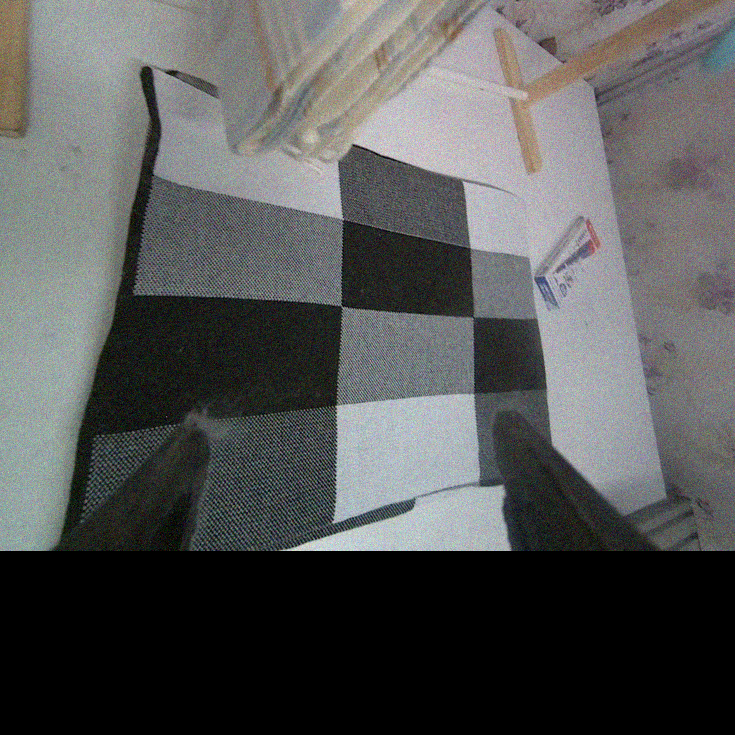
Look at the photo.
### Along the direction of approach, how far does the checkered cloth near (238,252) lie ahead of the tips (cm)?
17.1 cm more.

